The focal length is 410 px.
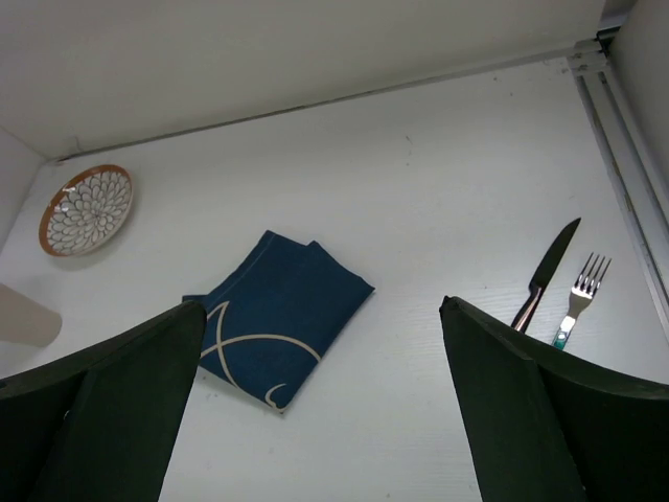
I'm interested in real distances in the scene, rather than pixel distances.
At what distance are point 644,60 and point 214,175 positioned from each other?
2.294ft

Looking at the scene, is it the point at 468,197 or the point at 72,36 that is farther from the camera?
the point at 72,36

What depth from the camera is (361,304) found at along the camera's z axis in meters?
0.555

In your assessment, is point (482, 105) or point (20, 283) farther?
point (20, 283)

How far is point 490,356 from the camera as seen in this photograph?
0.333 feet

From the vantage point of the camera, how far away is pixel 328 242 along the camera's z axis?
0.616m

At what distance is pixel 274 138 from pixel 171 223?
0.781ft

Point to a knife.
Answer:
(546,274)

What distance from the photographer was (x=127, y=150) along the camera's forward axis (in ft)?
2.847

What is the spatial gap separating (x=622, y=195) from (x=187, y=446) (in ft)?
2.155

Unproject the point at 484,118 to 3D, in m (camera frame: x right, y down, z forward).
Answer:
(0.231, -0.212, 0.643)

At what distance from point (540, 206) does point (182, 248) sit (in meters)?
0.554

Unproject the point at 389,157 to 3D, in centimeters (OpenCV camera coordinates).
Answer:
(8.4, -15.4, 65.9)

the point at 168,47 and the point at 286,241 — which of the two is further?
the point at 168,47

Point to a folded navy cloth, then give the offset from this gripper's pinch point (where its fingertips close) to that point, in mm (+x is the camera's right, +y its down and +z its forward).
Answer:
[280, 314], offset (-69, 61, 405)

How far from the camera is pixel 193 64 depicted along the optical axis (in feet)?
2.336

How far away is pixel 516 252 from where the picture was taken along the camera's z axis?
53.0 centimetres

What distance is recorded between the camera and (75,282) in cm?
72.8

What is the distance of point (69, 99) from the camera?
2.592 feet
